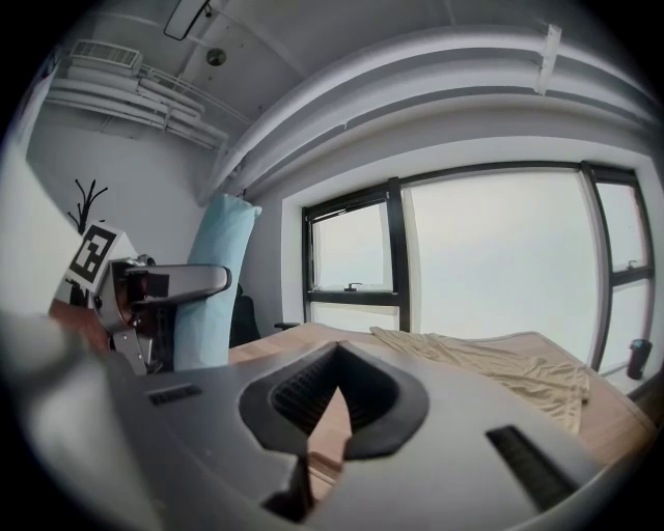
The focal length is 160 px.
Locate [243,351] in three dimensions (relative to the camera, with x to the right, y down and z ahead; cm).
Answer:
(-42.8, 41.7, 61.7)

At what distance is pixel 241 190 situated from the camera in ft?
4.732

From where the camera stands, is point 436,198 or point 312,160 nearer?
point 436,198

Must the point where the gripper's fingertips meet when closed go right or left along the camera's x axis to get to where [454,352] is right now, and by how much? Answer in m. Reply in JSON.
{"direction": "right", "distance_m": 0.494}

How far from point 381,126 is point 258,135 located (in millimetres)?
833

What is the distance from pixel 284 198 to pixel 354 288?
1048mm

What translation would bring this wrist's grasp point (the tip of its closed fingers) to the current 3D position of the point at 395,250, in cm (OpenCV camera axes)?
(44.5, -13.9, 96.8)

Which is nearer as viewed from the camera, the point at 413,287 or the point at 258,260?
the point at 413,287

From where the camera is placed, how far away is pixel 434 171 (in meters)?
0.961

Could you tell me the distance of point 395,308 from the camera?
111.7 centimetres

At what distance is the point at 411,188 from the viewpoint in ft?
3.643

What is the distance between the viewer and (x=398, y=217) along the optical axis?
1.067 metres

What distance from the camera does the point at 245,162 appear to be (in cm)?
127.8

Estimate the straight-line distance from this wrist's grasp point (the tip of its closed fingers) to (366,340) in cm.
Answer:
75.4

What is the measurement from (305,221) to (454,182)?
1382mm

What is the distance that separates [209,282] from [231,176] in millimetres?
1923

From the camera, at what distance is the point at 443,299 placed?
3.132ft

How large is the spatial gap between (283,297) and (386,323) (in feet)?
2.875

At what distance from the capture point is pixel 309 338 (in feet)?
2.654

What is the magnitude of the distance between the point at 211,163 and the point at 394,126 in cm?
234.5

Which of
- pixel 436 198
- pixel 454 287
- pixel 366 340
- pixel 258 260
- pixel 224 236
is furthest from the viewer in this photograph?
pixel 258 260

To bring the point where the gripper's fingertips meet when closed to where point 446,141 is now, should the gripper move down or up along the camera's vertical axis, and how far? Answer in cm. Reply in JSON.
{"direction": "up", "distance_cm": 76.0}

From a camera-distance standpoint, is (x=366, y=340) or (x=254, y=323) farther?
(x=254, y=323)

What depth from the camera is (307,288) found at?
1.511 m

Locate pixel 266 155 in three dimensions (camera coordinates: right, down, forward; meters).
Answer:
(-0.538, -0.847, 1.033)

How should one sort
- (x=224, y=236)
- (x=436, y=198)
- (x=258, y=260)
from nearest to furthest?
(x=224, y=236), (x=436, y=198), (x=258, y=260)

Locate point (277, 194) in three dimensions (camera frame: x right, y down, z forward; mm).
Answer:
(-571, -684, 1447)
